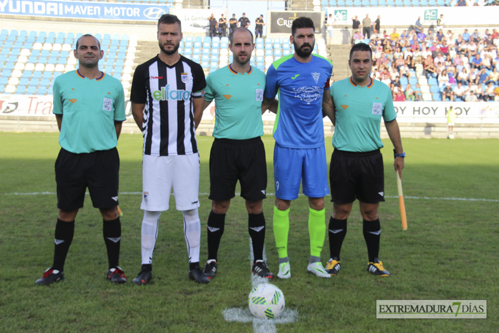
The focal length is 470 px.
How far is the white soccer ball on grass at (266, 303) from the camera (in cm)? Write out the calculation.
Edges: (248, 301), (285, 301)
Physical size ~ 27.8 cm
Size in the image = 285 - 248 = 37 px
Depth = focal length * physical size / size in the image = 470 * 27.8 / 37 = 353.1 cm
